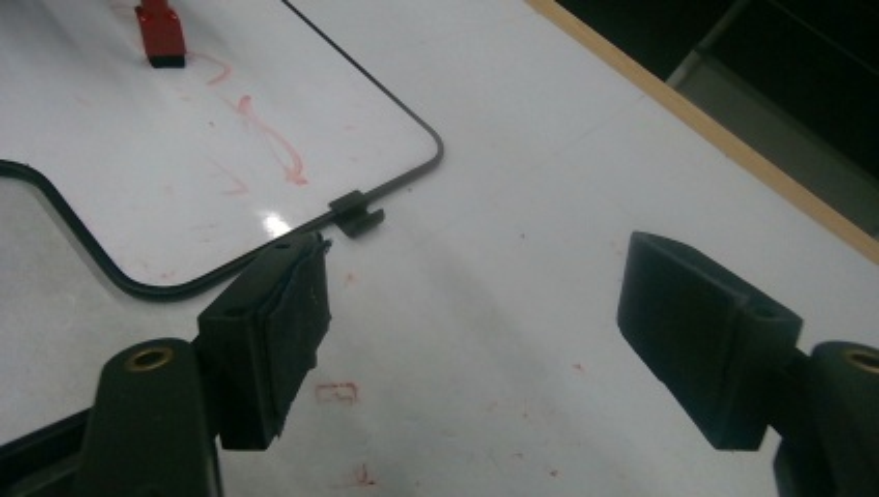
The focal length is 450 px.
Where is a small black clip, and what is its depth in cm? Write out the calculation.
Location: (355, 220)
Edge pixels: (347, 195), (366, 230)
Size in pixels = √((366 - 347)² + (230 - 195)²) = 40 px
True size ≈ 1.7 cm
Distance from the camera = focal length × true size / size in pixels = 450 × 1.7 / 40 = 19.1 cm
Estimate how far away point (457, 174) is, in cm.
23.7
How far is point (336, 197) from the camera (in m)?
0.198
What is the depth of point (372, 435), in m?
0.147
